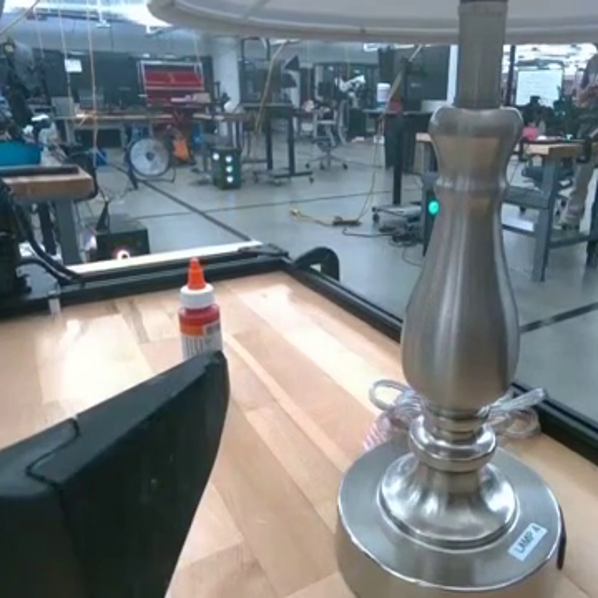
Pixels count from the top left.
the red bottle depth value - 45.5 centimetres
the red bottle left-right relation to gripper - left
